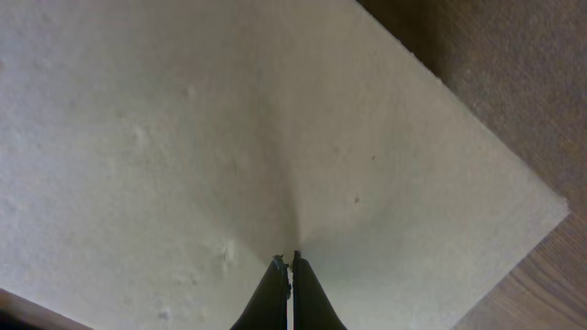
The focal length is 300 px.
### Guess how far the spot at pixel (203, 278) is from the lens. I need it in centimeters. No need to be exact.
11 cm

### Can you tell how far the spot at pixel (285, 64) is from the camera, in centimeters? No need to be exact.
9 cm

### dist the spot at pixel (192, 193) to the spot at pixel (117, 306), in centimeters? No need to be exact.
5 cm

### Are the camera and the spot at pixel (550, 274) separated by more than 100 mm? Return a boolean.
true

